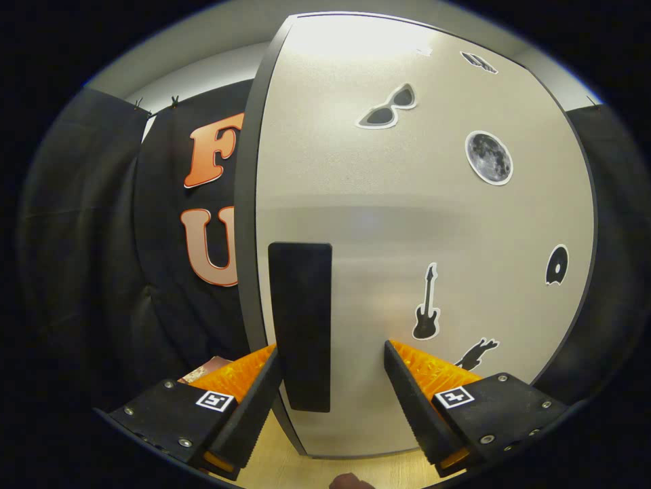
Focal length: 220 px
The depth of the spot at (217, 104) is 22.8 in.
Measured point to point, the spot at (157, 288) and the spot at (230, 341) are 14.2 in apart.
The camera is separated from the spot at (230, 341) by 26.9 in.
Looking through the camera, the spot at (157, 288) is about 25.5 in away.
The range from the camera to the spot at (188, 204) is 24.7 in.
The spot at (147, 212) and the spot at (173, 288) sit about 13.4 in from each other.
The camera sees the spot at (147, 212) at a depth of 24.3 in.
